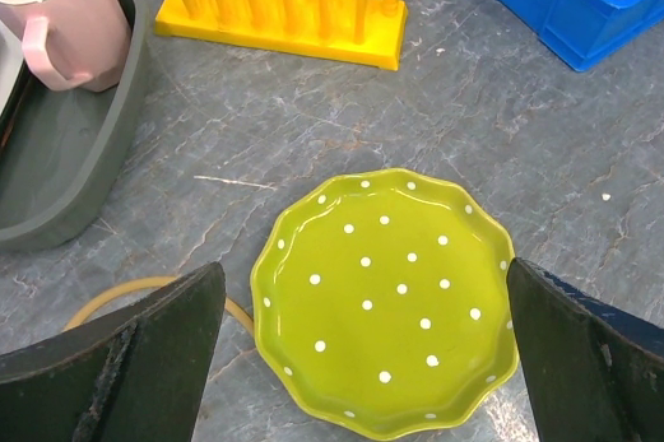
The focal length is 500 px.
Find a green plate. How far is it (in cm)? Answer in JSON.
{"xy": [382, 319], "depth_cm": 35.8}
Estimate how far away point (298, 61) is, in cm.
46.8
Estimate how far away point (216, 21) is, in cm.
46.5
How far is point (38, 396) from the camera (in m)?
0.066
